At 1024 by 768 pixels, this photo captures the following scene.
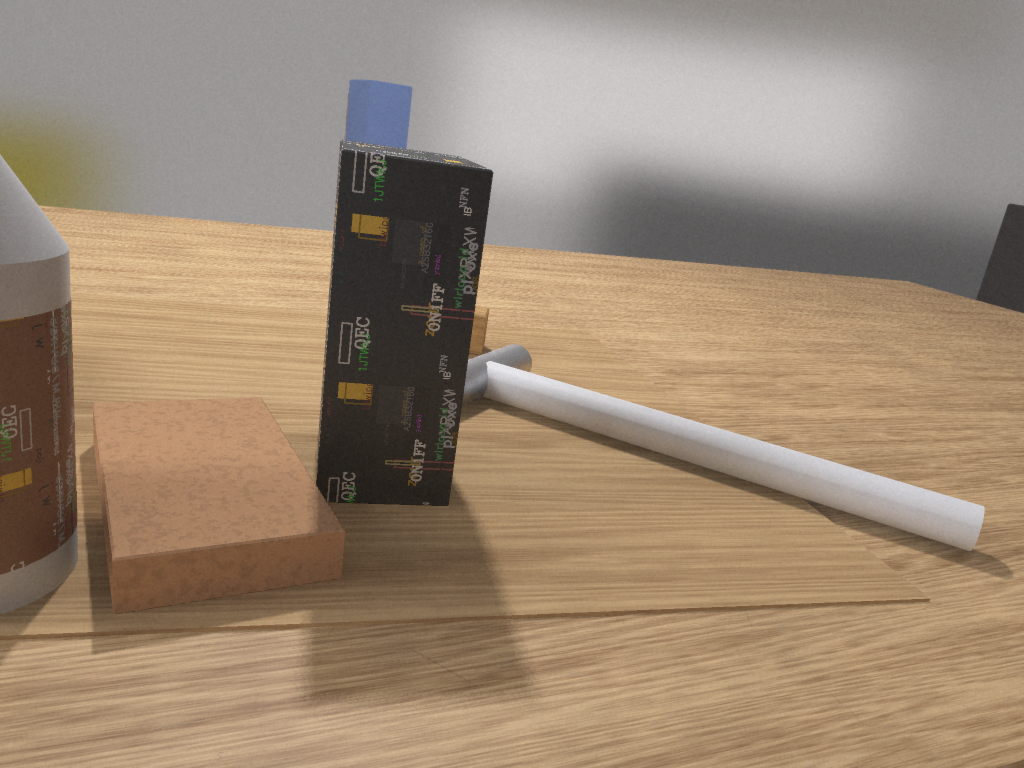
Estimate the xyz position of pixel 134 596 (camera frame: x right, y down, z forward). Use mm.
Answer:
(-129, 73, 267)

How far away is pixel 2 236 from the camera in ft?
0.76

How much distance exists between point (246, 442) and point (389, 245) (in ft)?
0.38

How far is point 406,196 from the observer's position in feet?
1.06

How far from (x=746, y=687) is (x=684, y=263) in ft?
3.81

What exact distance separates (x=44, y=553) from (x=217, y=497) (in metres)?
0.06

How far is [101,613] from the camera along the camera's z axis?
0.27 meters

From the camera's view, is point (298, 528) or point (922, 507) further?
point (922, 507)

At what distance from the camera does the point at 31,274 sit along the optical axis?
0.24 metres

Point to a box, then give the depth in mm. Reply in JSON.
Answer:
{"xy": [206, 503], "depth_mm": 303}

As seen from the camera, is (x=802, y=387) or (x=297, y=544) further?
(x=802, y=387)

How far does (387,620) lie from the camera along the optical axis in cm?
28.6

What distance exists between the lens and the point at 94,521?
0.32 meters

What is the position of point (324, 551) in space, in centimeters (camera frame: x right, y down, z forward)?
(-7.2, 6.4, 29.8)

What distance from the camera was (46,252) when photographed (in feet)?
0.80

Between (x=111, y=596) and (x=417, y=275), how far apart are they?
0.554 feet

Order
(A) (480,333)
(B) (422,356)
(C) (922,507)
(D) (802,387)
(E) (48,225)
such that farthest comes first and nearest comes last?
1. (D) (802,387)
2. (A) (480,333)
3. (C) (922,507)
4. (B) (422,356)
5. (E) (48,225)

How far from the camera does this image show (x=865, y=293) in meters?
1.35
